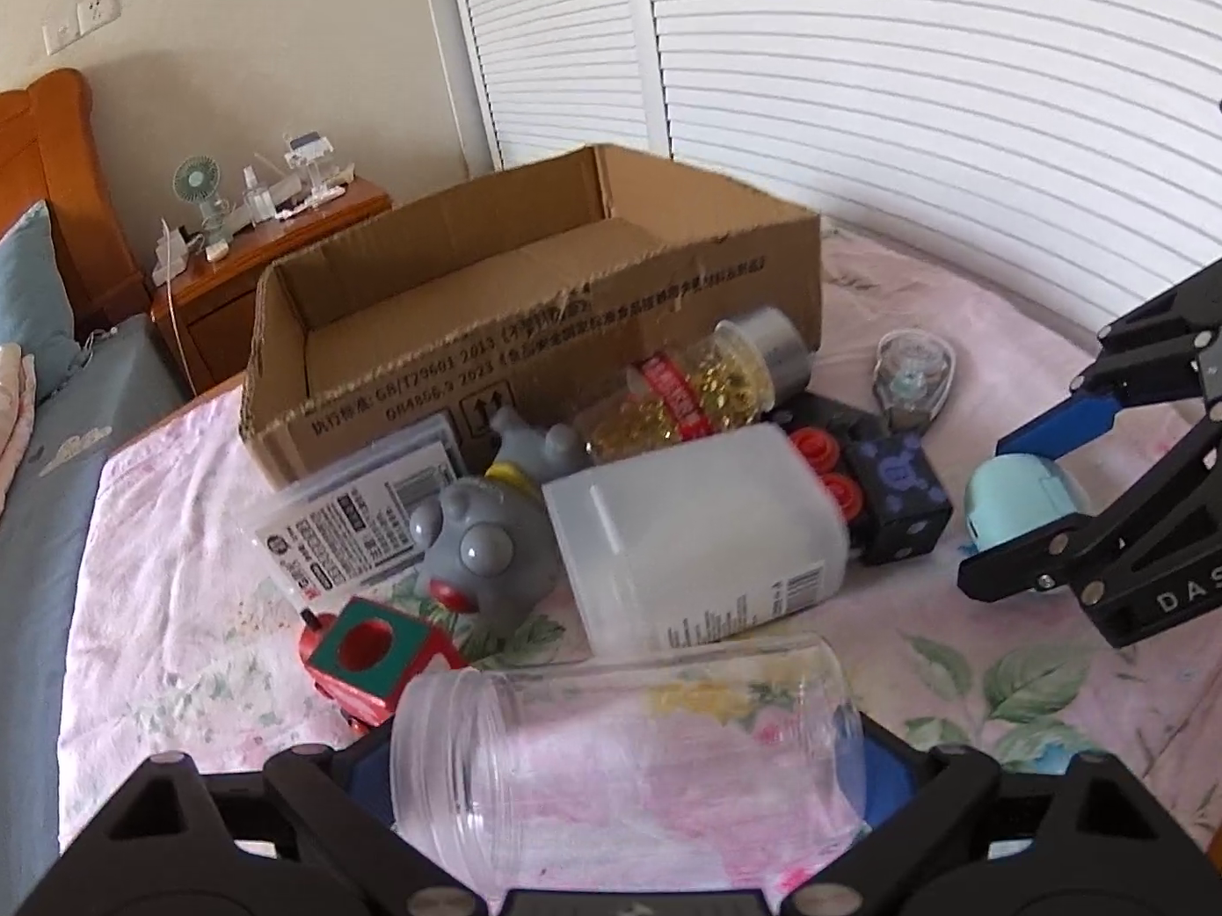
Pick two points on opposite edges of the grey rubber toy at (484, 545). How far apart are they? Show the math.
Actual span ≈ 7.0 cm
Edges: (451, 610), (544, 431)
Span in pixels = √((544 − 451)² + (610 − 431)²) = 202 px
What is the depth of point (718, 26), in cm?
53.9
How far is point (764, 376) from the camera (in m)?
0.234
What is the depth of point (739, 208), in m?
0.296
